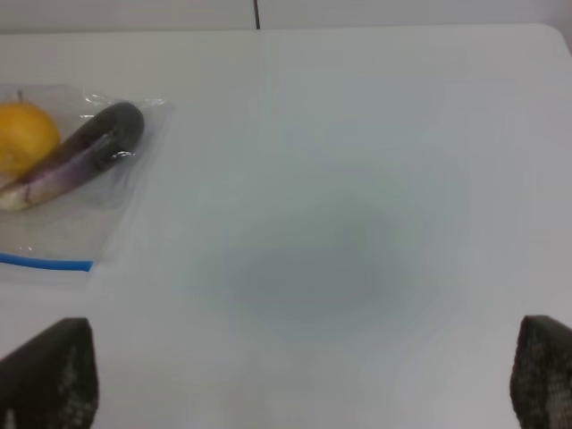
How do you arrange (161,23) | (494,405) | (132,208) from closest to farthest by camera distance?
1. (494,405)
2. (132,208)
3. (161,23)

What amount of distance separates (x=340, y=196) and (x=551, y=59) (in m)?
0.325

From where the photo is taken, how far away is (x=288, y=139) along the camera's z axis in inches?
21.79

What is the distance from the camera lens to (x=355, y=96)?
593mm

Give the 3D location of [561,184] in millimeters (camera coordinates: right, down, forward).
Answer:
(253, -30, 496)

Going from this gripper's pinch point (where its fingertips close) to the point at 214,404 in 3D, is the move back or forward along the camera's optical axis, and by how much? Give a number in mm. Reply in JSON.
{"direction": "forward", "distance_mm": 260}

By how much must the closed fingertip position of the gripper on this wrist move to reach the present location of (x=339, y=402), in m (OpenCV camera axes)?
(0.034, 0.098, 0.256)

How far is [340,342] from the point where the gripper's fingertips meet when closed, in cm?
29.4

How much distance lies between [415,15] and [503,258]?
365 millimetres

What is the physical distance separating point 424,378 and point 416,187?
18.6 cm

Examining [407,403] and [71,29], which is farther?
[71,29]

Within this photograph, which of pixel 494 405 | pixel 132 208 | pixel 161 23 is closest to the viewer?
pixel 494 405

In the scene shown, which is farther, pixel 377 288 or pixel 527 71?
pixel 527 71

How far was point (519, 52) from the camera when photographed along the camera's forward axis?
0.635m

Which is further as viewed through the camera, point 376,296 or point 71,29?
point 71,29

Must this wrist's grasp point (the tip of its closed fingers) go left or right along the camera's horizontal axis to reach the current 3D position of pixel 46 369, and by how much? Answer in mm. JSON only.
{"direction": "left", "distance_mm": 47}

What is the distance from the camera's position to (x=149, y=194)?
512 millimetres

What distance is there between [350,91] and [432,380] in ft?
1.105

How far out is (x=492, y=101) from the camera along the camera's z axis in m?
0.578

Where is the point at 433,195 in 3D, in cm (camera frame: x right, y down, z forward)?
(13.7, -2.1, 49.5)

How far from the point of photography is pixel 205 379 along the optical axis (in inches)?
15.41

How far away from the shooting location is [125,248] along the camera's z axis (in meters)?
0.472

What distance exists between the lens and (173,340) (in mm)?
413

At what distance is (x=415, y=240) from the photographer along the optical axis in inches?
18.19

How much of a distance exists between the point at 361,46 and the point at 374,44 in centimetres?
1.5

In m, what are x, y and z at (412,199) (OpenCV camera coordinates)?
(0.117, -0.017, 0.492)

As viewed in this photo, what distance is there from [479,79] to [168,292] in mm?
412
